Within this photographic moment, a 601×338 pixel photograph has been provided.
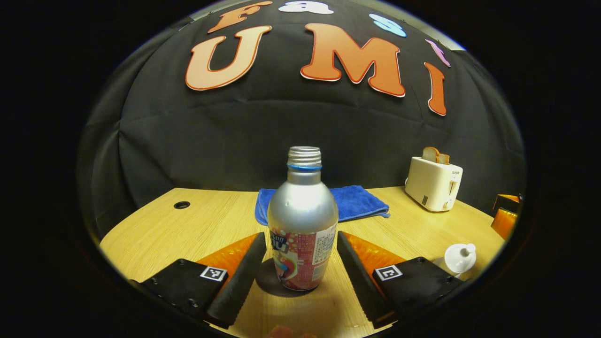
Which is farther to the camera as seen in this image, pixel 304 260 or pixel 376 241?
pixel 376 241

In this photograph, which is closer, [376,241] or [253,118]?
[376,241]

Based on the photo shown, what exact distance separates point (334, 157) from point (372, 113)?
198mm

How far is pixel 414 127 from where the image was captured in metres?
0.413

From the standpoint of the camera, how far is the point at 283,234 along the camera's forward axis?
0.108m

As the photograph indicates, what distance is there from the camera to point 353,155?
1.406ft

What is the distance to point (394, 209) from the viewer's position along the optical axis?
1.205ft

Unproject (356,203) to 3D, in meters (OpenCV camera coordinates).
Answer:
(0.150, 0.099, 0.372)

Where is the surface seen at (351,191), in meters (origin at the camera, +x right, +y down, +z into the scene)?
(0.158, 0.071, 0.444)

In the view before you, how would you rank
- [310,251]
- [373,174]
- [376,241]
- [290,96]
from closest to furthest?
[310,251] < [376,241] < [290,96] < [373,174]

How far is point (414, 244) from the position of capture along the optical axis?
0.691 feet

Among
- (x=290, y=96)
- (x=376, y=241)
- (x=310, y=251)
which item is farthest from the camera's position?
(x=290, y=96)

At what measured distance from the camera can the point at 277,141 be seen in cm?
39.3

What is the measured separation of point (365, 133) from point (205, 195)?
54.5 cm

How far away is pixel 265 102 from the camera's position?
34.7 cm

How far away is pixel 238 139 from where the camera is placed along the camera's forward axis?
0.378 meters

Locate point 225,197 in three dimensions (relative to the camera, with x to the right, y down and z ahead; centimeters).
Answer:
(-23.1, 9.3, 41.3)

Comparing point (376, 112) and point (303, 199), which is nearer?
point (303, 199)

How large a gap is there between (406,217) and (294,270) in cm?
36.3

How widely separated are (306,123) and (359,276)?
0.383 meters

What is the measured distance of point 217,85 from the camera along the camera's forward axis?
308 mm

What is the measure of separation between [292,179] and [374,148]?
1.338 feet

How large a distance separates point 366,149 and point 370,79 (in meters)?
0.256
